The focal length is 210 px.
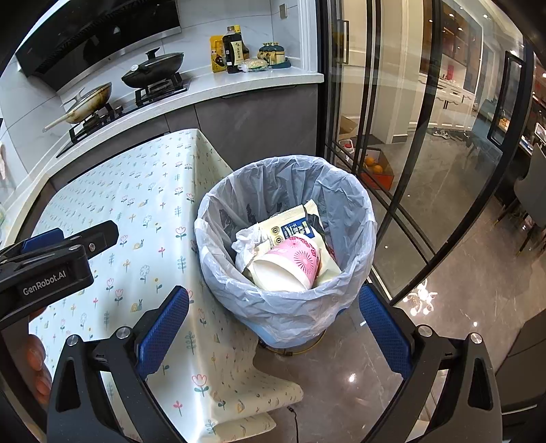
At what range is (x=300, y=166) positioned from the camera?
1.167 feet

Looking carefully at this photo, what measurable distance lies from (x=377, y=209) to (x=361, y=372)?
706 millimetres

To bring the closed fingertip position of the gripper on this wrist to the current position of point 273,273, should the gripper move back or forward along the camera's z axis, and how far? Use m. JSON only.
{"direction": "forward", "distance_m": 0.133}

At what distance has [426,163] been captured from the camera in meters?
0.465

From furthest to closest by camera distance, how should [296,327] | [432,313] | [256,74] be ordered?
[432,313], [256,74], [296,327]

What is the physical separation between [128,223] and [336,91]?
92.4cm

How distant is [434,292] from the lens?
0.896 m

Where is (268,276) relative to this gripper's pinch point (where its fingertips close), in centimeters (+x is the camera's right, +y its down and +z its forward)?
(-0.9, 2.4, 13.6)

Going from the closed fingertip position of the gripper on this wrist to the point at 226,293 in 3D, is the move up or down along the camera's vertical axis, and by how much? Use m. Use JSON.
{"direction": "down", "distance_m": 0.043}

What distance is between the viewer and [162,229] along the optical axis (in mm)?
282

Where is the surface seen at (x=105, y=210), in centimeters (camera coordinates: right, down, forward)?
(-35.1, -3.9, 33.4)

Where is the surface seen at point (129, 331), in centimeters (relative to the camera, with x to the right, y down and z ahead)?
(-5.9, 4.2, 6.3)

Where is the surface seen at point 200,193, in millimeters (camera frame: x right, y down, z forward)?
(-140, -68, 382)

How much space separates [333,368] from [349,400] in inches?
7.13

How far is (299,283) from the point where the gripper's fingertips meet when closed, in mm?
123

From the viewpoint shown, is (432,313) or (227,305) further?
(432,313)

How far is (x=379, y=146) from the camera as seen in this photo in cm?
64.1

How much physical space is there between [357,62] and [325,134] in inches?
16.26

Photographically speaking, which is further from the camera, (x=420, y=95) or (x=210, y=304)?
(x=420, y=95)

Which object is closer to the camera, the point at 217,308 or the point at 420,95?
the point at 217,308

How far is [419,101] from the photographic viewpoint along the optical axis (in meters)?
0.385

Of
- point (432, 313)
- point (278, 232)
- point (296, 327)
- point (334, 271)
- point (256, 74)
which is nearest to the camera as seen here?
point (296, 327)

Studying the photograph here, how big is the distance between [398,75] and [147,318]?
0.718 m

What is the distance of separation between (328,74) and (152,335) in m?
0.971

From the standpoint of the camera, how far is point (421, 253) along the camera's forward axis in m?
0.561

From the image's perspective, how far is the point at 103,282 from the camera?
23.0 cm

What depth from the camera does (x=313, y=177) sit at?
1.189 feet
